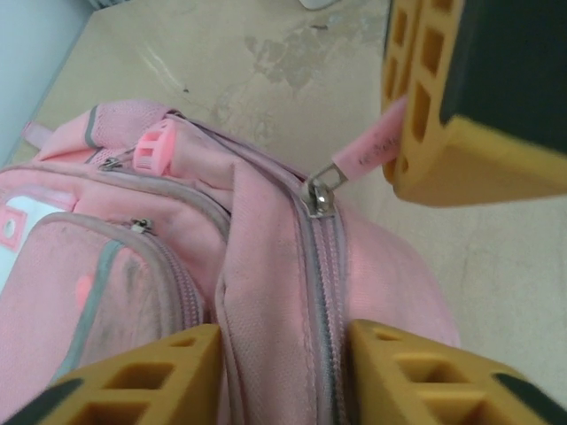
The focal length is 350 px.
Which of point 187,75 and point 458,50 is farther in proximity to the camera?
point 187,75

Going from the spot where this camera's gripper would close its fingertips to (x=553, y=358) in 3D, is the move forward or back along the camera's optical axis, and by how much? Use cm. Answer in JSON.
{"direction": "forward", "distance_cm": 7.8}

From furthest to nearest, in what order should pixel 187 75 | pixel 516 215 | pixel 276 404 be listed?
pixel 187 75 → pixel 516 215 → pixel 276 404

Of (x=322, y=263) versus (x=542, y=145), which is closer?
(x=542, y=145)

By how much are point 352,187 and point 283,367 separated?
0.185 m

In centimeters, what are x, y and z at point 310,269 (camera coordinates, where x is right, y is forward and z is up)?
(0.9, 9.9, -1.6)

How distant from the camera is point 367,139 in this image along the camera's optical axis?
0.283 feet

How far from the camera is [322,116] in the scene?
0.295 metres

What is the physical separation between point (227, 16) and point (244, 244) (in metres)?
0.400

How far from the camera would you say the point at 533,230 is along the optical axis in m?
0.201

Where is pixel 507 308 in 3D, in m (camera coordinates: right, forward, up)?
(0.124, 0.188, -0.053)

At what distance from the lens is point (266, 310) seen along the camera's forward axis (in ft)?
0.314

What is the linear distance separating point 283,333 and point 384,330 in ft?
0.086

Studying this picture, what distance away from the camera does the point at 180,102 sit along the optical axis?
0.372 meters

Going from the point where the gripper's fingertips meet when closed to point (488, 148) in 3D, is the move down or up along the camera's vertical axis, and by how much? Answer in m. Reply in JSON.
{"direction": "up", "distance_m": 0.044}

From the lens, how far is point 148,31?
46.5cm

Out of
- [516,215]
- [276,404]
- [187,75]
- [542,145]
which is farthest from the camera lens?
[187,75]

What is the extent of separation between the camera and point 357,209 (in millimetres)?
247

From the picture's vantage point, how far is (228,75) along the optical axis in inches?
14.30

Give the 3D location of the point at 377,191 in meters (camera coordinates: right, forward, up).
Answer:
(0.069, 0.247, 0.015)

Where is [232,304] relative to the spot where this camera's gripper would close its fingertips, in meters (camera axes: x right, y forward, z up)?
(-0.015, 0.001, 0.010)

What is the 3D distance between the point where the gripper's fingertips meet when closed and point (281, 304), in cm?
1.0

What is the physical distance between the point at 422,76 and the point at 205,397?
8.1 centimetres

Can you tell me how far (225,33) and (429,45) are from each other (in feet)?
1.274

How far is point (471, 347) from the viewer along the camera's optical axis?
18.5cm

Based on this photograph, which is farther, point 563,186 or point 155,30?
point 155,30

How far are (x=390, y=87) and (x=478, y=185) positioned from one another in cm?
4.2
